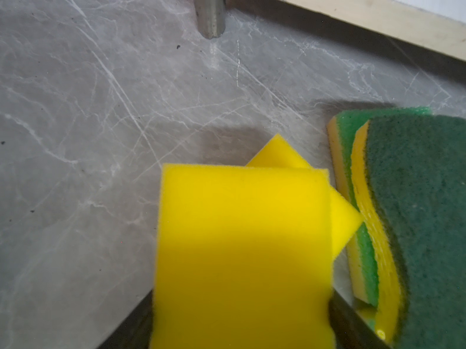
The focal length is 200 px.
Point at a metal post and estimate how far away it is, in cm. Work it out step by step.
Position in the image: (211, 31)
Edge pixels: (197, 19), (224, 19)
Apparent size = 224 - 197 = 27 px
True size ~ 2.1 cm
Distance = focal length * true size / apparent size = 200 * 2.1 / 27 = 15.6 cm
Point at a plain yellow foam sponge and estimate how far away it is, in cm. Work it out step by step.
Position in the image: (243, 290)
Edge pixels: (156, 258), (331, 258)
Apparent size = 331 - 156 = 175 px
True size ~ 6.7 cm
Distance = focal length * true size / apparent size = 200 * 6.7 / 175 = 7.7 cm
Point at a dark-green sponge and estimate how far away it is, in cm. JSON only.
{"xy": [457, 251], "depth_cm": 9.4}
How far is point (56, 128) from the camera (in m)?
0.141
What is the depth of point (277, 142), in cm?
12.2
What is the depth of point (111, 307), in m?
0.121
